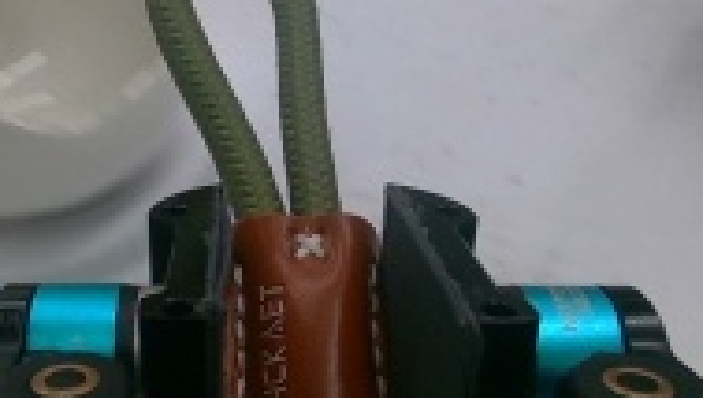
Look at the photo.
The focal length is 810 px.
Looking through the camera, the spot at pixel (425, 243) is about 95 millimeters away.
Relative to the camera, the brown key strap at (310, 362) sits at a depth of 98 millimeters.
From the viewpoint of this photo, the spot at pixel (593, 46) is 413 millimeters away.
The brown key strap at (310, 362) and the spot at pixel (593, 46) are 349 millimeters apart.
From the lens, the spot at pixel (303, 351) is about 98 millimeters away.
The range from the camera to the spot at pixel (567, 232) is 320 millimeters.
